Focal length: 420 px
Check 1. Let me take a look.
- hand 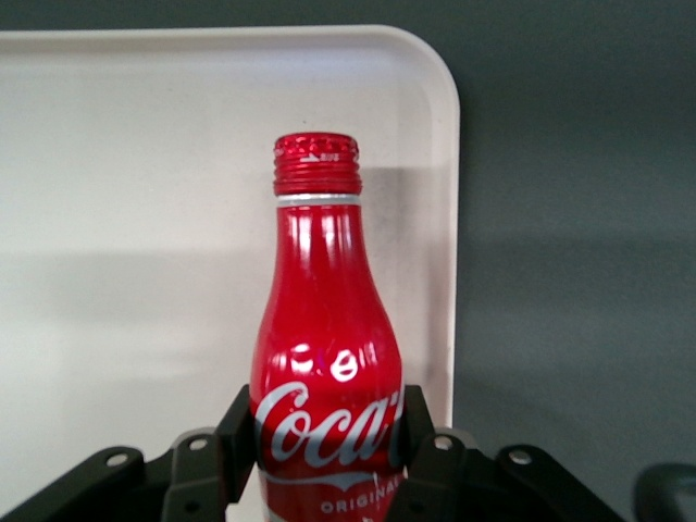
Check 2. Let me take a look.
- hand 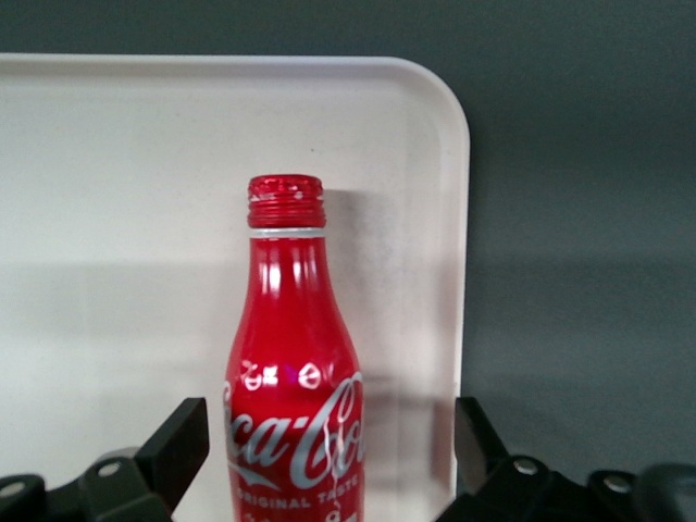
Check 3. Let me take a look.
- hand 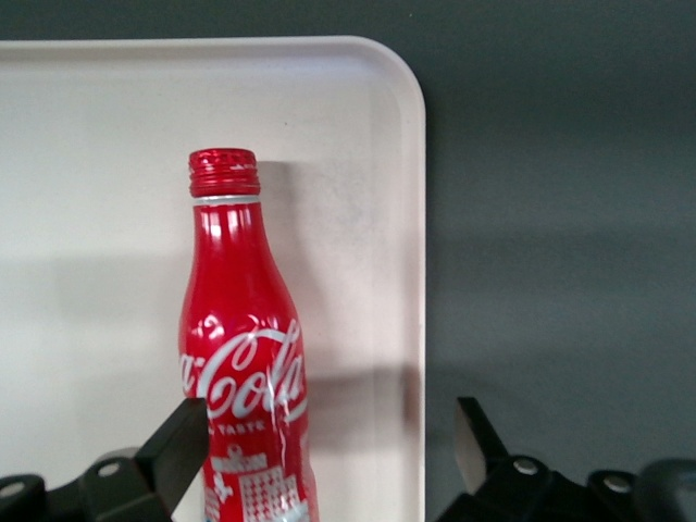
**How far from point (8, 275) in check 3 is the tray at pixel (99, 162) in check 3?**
7.2 centimeters

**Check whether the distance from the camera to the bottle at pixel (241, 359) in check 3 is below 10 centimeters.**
nope

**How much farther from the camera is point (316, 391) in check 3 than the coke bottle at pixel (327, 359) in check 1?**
9.6 centimeters

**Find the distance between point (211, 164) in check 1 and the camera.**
18.5 centimeters

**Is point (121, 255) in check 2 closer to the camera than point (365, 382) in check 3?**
yep

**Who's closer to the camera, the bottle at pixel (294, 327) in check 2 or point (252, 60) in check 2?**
the bottle at pixel (294, 327) in check 2

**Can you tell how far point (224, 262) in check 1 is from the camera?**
19.0 centimeters

